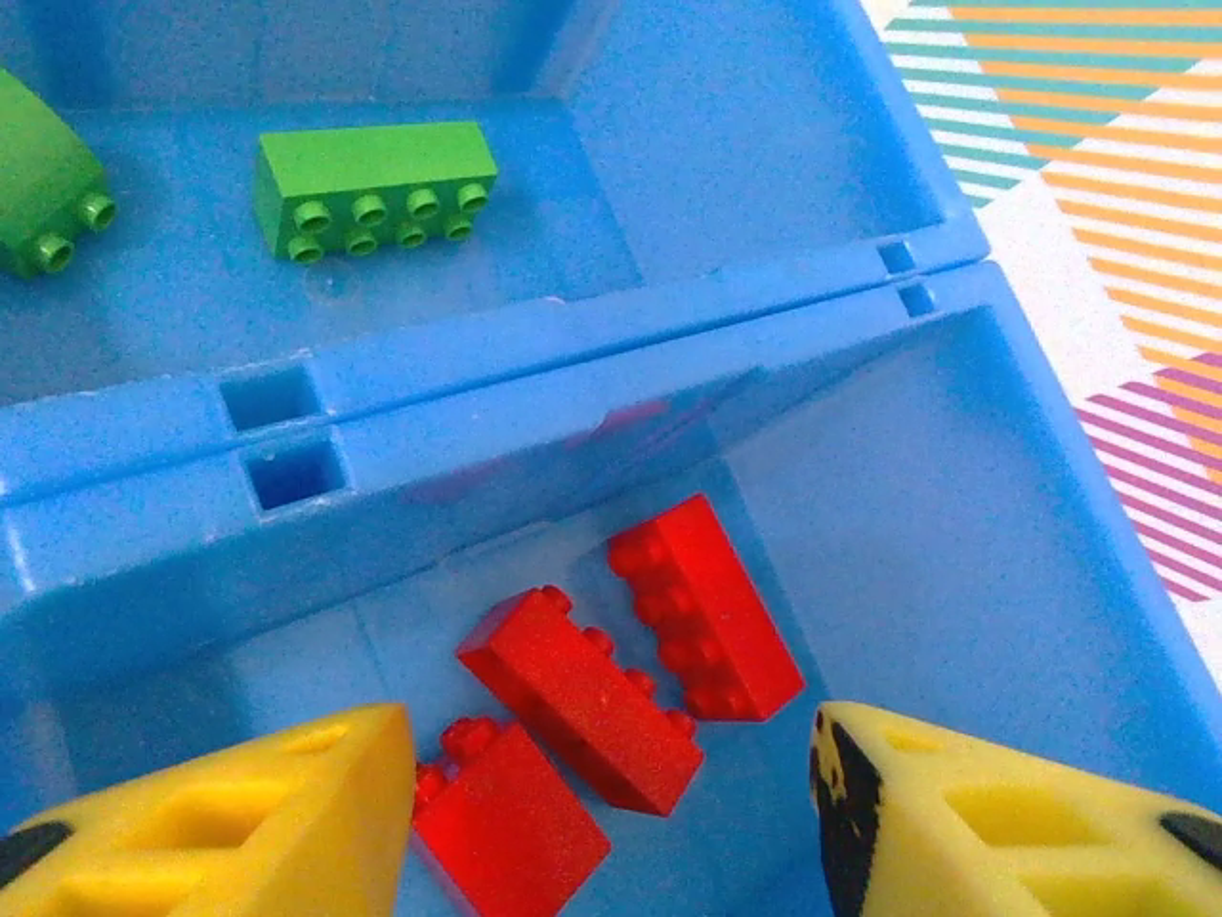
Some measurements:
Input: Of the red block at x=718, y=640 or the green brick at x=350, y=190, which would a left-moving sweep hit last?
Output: the green brick
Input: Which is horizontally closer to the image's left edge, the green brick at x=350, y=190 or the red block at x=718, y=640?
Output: the green brick
